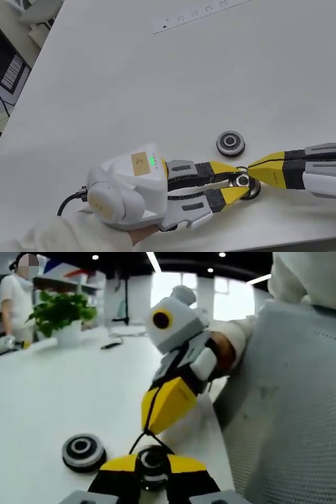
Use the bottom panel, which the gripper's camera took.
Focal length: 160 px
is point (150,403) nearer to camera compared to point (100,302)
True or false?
true
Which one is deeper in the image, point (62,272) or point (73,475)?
point (62,272)
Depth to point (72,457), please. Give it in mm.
106 millimetres
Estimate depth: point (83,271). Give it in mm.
3088 millimetres
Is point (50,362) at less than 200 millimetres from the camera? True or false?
false
